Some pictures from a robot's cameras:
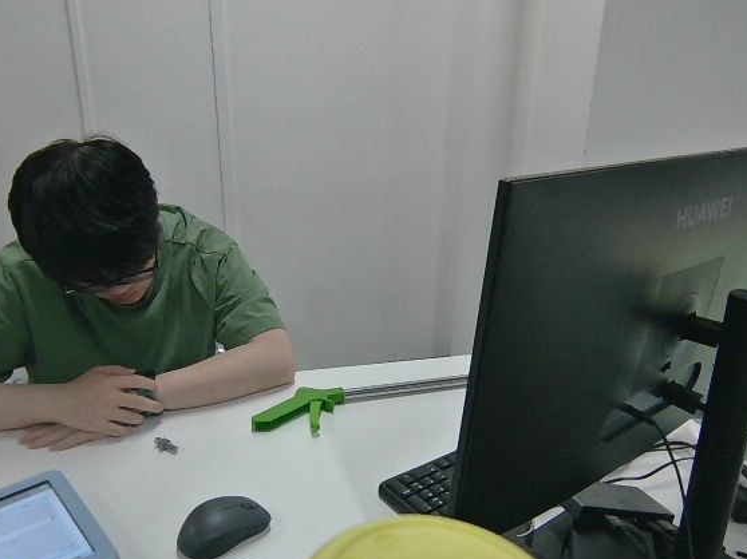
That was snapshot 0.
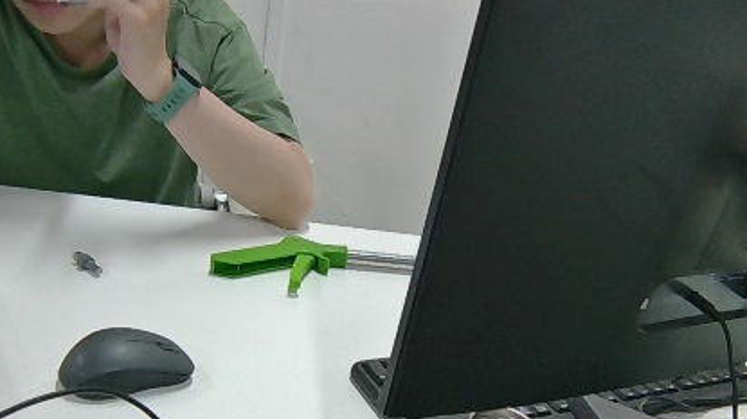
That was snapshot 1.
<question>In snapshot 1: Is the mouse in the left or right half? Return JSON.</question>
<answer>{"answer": "left"}</answer>
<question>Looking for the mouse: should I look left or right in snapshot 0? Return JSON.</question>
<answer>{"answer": "left"}</answer>
